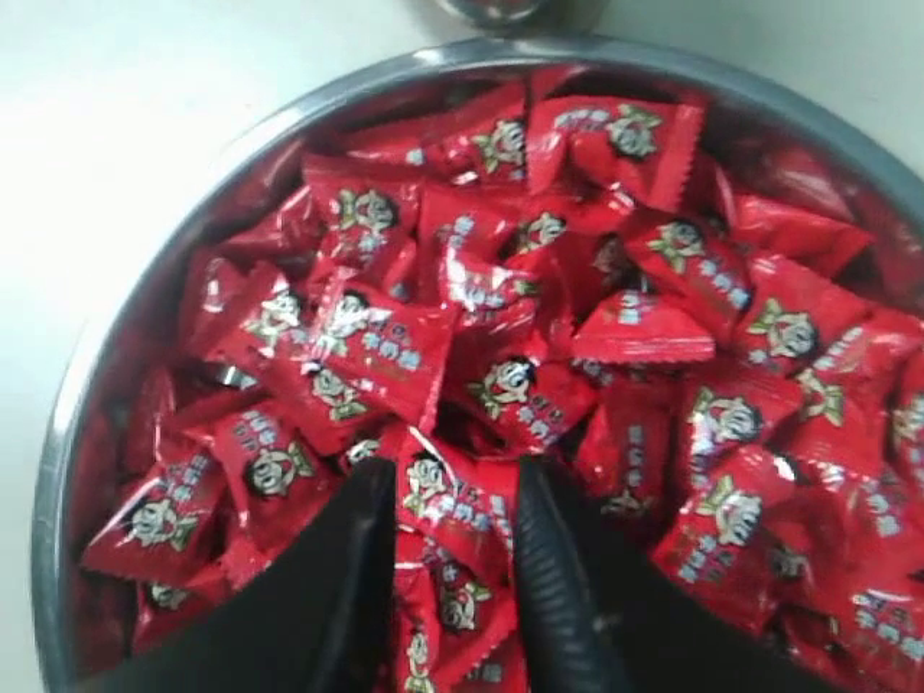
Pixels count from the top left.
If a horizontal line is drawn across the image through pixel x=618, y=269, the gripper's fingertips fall below it.
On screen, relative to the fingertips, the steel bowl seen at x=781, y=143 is higher.
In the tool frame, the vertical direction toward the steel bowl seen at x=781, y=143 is up.
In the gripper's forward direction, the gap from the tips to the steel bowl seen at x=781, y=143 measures 69 mm.
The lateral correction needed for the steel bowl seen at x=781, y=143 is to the right.
